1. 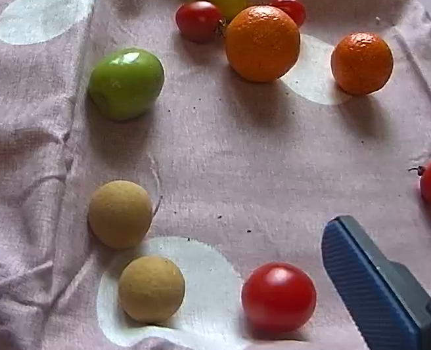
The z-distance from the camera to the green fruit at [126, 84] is 182mm.
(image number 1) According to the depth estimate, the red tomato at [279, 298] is 149mm from the camera.
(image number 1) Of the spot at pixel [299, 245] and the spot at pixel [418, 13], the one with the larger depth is the spot at pixel [418, 13].
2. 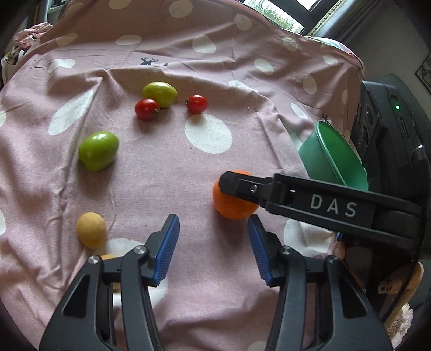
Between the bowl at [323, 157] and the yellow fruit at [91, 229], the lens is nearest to the yellow fruit.
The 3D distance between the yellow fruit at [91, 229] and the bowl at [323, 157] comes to 252mm.
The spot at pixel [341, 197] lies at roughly 50mm from the camera.
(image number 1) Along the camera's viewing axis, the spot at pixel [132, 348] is 124mm out.
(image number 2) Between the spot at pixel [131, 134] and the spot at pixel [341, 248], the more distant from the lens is the spot at pixel [131, 134].
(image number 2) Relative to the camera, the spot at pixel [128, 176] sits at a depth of 141mm.
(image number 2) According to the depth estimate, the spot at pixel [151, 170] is 155mm from the camera.
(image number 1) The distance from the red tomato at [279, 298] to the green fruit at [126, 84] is 117mm.
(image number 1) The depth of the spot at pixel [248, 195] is 199mm.
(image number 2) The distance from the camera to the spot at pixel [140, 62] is 232mm.
